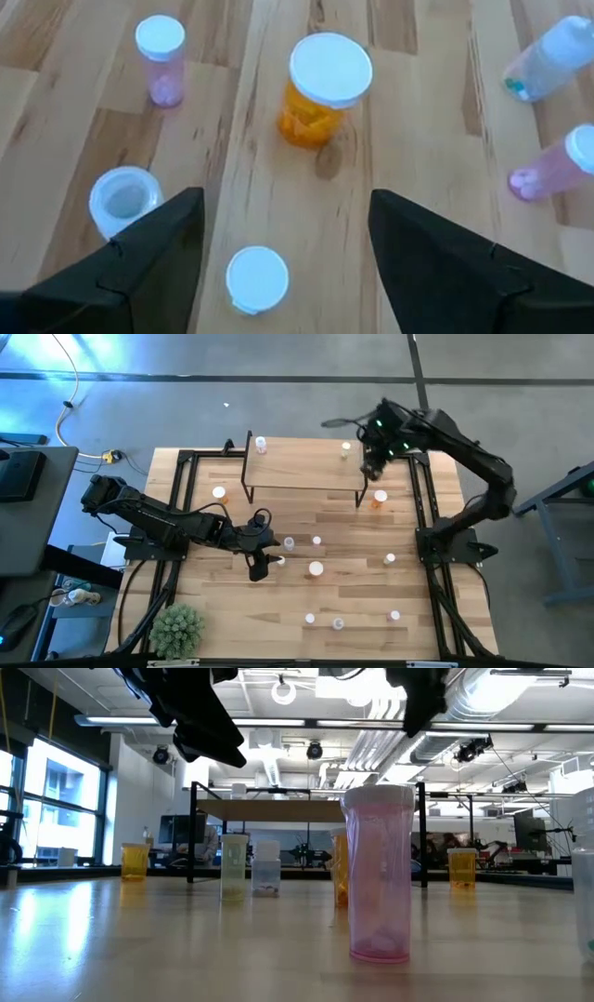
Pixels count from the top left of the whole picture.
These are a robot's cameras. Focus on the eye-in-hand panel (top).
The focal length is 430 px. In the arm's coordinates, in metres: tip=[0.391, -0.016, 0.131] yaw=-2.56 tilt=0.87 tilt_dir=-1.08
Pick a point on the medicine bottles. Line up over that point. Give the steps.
Medicine bottles: pixel (330, 90)
Where the gripper would land: (259, 275)
Gap right in the picture ≈ 0.036 m
Gap up in the picture ≈ 0.093 m
Picture right, in the arm's axes = (cos(yaw), sin(yaw)) = (cos(-2.56), sin(-2.56)) = (-0.836, -0.549)
Picture up, in the arm's axes = (-sin(yaw), cos(yaw)) = (0.549, -0.836)
Move = gap right · picture right + gap up · picture up = 0.036 · (-0.836, -0.549) + 0.093 · (0.549, -0.836) = (0.021, -0.098) m
Target = tip + move = (0.391, -0.016) + (0.021, -0.098) = (0.412, -0.114) m
Distance to move = √(0.021² + (-0.098)²) = 0.100 m
Lined up before moving (within 0.02 m)? 0.100 ≥ 0.02, so no
